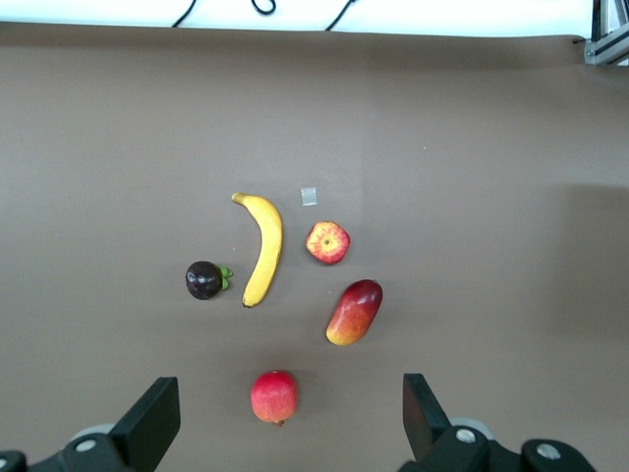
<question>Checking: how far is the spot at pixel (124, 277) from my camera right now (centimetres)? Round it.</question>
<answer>65 centimetres</answer>
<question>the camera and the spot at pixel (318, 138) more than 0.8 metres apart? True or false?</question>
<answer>false</answer>
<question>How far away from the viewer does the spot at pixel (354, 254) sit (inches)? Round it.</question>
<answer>26 inches</answer>
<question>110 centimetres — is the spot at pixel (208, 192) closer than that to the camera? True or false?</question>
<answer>true</answer>
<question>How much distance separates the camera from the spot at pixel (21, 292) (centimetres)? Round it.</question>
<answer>64 centimetres</answer>
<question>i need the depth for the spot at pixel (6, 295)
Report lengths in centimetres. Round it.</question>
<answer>64 centimetres</answer>
